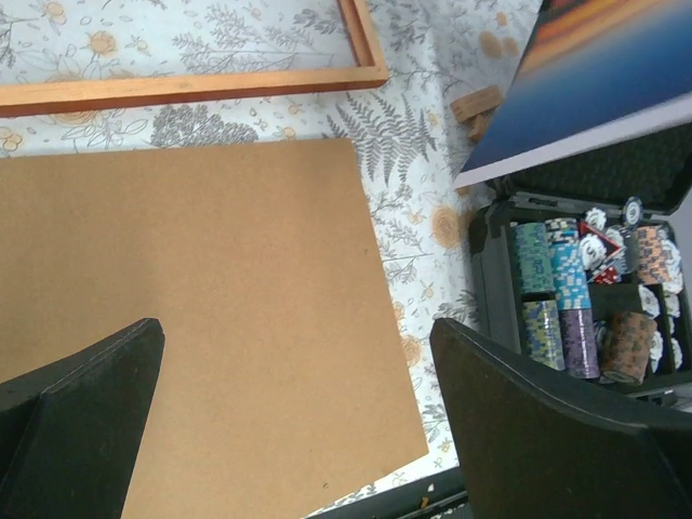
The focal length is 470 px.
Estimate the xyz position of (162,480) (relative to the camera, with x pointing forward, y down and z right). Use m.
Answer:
(0.308, 0.153, -0.127)

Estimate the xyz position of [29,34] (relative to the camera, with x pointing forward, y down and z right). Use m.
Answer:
(0.316, -0.164, -0.229)

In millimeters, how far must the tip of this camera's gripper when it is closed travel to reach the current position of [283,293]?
238

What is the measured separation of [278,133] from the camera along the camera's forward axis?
414 mm

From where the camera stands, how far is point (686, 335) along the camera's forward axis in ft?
2.035

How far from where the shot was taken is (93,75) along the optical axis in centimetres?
33.5

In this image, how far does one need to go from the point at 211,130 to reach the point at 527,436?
1.159 ft

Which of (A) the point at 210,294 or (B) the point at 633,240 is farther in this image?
(B) the point at 633,240

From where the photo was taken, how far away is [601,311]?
52.7 centimetres

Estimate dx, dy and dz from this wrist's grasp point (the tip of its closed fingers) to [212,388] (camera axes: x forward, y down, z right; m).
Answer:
(0.190, 0.076, -0.085)

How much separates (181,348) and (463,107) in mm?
400

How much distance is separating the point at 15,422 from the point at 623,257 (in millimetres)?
621

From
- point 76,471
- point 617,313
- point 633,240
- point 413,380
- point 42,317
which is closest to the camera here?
point 76,471

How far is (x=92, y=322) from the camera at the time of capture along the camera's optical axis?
0.303 metres

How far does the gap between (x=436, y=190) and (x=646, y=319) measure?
259 millimetres

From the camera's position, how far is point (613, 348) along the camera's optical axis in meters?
0.502

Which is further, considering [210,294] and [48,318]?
[210,294]

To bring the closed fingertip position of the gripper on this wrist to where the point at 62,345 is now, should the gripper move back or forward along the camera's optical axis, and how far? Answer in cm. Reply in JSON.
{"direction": "forward", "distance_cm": 14.3}

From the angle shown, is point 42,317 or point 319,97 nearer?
point 42,317

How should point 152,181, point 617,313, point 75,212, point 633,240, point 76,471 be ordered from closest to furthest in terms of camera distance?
point 76,471, point 75,212, point 152,181, point 617,313, point 633,240

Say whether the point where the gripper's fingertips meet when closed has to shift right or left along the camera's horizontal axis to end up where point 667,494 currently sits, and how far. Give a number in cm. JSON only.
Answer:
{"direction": "right", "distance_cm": 5.5}

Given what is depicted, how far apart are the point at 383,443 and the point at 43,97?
377 millimetres

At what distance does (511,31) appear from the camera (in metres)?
0.634

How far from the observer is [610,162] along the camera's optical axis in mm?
553

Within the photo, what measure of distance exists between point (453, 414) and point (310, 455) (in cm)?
27.1

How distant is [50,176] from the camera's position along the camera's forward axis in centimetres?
30.5

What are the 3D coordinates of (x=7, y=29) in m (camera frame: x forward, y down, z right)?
(0.309, -0.163, -0.241)
